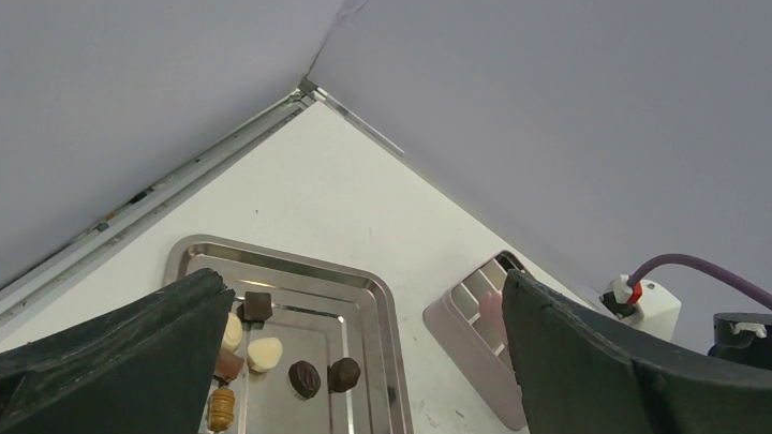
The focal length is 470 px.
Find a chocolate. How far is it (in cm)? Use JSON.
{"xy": [303, 374], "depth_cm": 44.8}
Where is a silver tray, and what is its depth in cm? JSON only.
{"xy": [339, 433], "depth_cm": 44.0}
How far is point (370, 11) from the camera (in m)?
0.713
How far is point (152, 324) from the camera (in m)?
0.102
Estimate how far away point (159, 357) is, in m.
0.104
